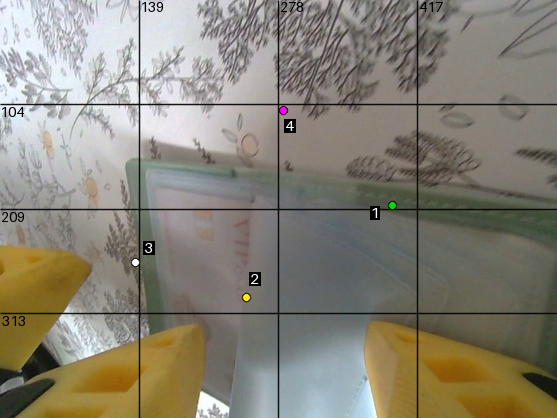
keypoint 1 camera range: 8 cm.
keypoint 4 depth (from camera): 10 cm.
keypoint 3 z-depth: 18 cm.
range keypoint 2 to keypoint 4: 6 cm.
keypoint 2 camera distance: 11 cm.
